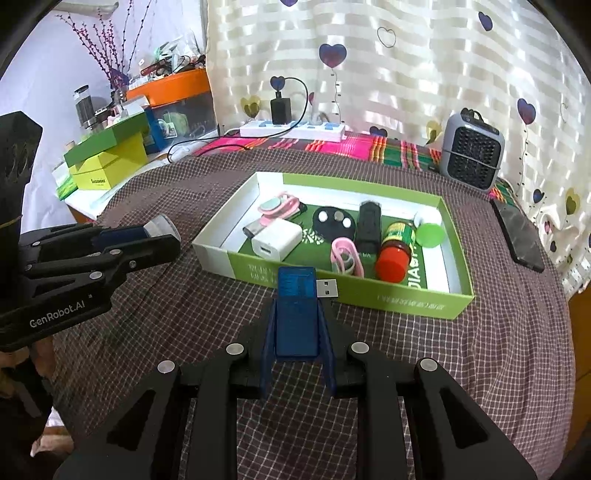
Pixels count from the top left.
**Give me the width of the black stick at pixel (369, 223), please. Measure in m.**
0.025 m

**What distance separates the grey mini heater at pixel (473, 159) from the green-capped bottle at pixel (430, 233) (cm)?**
22.1 cm

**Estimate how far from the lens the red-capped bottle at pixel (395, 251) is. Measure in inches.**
7.0 in

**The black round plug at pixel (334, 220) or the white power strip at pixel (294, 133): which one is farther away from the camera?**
the white power strip

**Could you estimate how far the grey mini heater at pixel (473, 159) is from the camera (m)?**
0.271 m

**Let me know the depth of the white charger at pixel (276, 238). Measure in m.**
0.206 m

